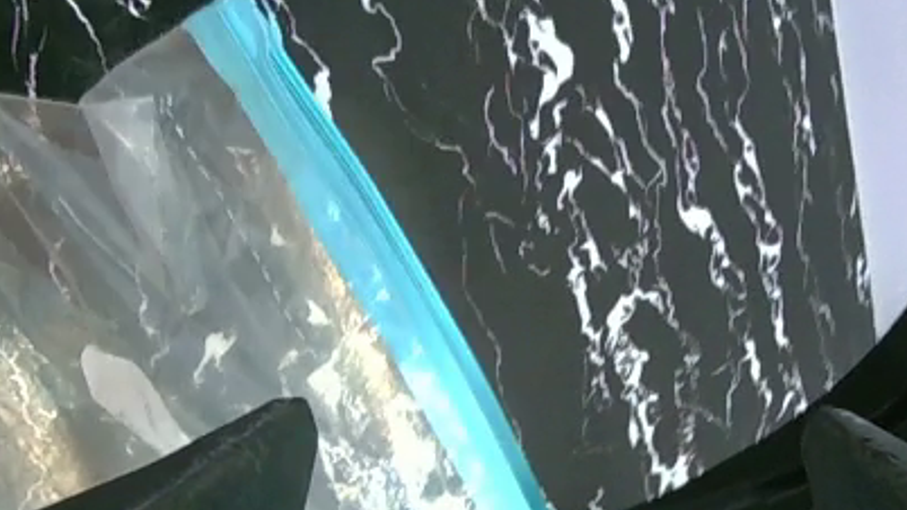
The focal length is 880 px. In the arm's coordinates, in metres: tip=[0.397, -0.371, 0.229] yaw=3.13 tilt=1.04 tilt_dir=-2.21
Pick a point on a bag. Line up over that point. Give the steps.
Bag: pixel (122, 267)
Spot straight below the gripper: (126, 319)
Error right in the picture: about -0.001 m
Error up in the picture: about 0.018 m
Picture right, in the arm's axes = (cos(yaw), sin(yaw)) = (cos(3.13), sin(3.13)) = (-1.000, 0.012)
Picture up, in the arm's axes = (-sin(yaw), cos(yaw)) = (-0.012, -1.000)
Move = error right * picture right + error up * picture up = -0.001 * (-1.000, 0.012) + 0.018 * (-0.012, -1.000) = (0.001, -0.018) m
New position = tip + move = (0.397, -0.371) + (0.001, -0.018) = (0.398, -0.389) m
Length of the move = sqrt(0.001^2 + (-0.018)^2) = 0.018 m
Lined up to begin with (within 0.02 m)? 0.018 < 0.02, so yes
